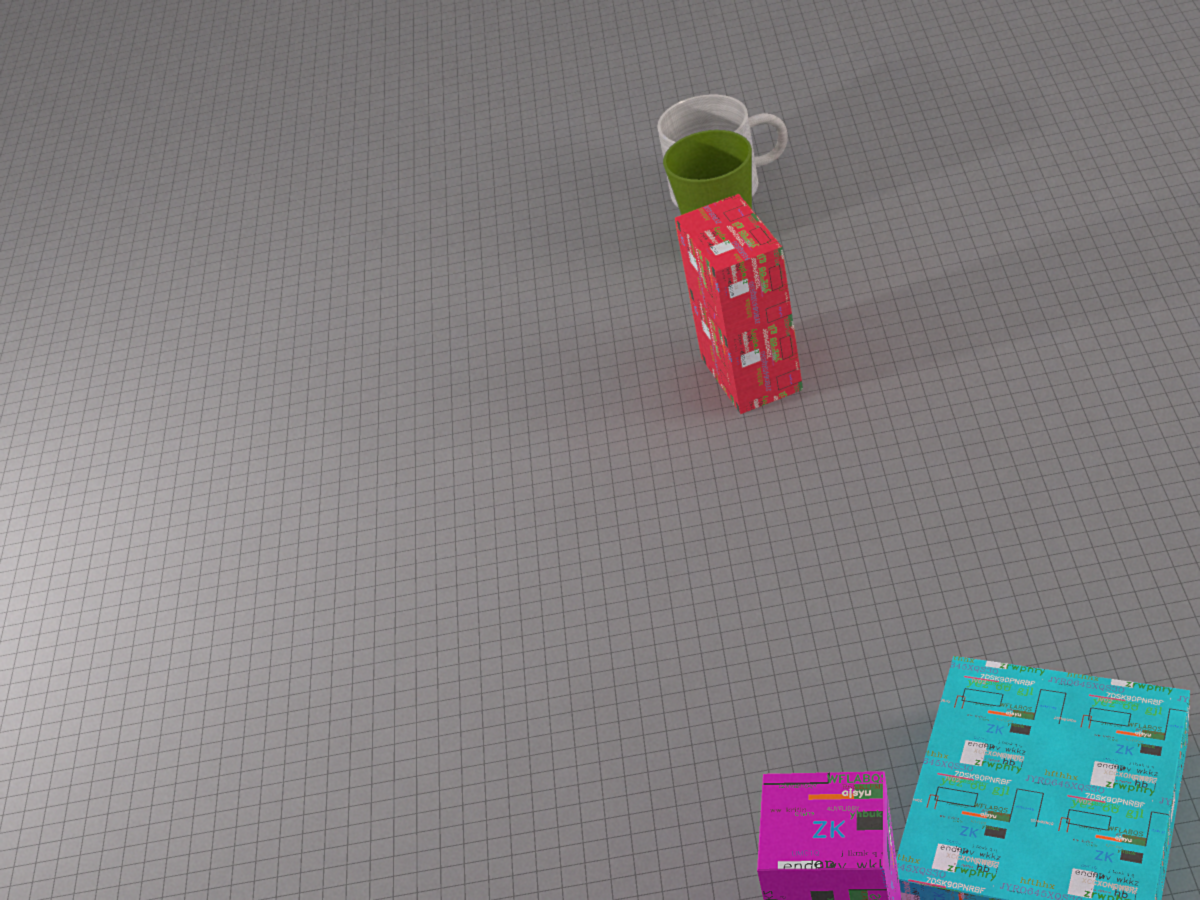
Tell me how far into the scene the surface at (286, 132) sits, measured from the camera. In m, please. No need to be exact. 2.1
Say how much deeper the box at (740, 302) sits than the surface at (520, 831). In m, please. No need to be exact. 0.2
Which would the camera see as farther away: the surface at (724, 190) or the surface at (986, 782)? surface at (724, 190)
Camera-to-surface at (1037, 814) range (m)? No need to be exact. 1.2
What's the z-distance of the surface at (190, 29) from the camera (m)? No need to be exact. 2.4
Depth estimate for the surface at (582, 4), please. In m, please. No need to be exact. 2.2
What is the distance between the surface at (520, 831) and the surface at (724, 190), measured point to point (m)? No need to be exact. 0.7
